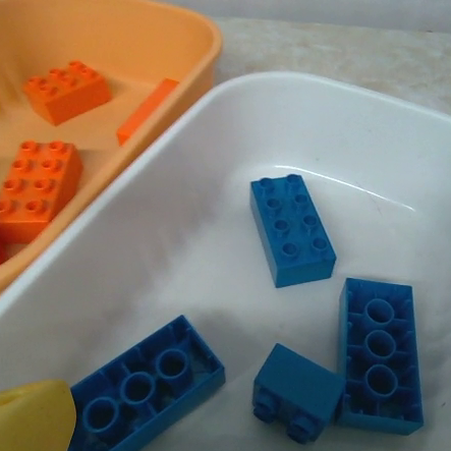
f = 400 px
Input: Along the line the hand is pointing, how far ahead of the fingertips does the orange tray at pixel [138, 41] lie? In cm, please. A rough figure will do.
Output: 26 cm
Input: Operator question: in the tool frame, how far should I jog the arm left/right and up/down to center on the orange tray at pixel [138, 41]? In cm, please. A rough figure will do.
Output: 10 cm left / 8 cm up
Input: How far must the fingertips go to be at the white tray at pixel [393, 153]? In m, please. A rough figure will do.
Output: 0.18 m
